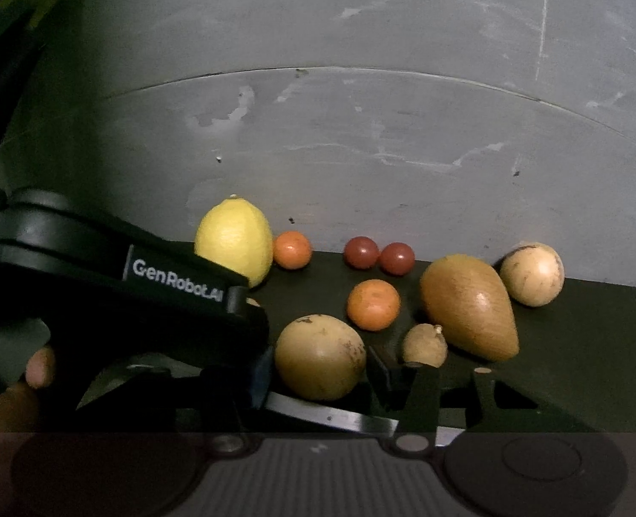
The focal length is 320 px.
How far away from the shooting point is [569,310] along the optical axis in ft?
0.698

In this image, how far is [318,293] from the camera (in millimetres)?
240

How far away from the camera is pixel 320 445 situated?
53 millimetres

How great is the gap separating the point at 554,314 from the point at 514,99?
0.178 metres

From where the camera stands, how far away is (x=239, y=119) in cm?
17.9

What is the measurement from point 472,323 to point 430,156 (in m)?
0.100

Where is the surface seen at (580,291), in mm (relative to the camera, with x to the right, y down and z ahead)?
(249, 26, 226)

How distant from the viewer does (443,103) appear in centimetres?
15.2

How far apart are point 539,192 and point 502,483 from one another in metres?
0.196

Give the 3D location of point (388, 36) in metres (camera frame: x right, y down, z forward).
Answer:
(0.036, -0.116, 0.134)

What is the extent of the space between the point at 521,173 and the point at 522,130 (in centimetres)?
2.9

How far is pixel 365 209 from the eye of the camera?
208 millimetres

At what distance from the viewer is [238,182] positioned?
20.9 cm

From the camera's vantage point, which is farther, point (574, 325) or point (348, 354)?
point (574, 325)

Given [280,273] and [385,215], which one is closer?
[385,215]

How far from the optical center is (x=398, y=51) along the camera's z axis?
13.9 centimetres

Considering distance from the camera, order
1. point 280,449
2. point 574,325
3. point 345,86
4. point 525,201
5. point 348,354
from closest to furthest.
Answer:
point 280,449 < point 348,354 < point 345,86 < point 525,201 < point 574,325
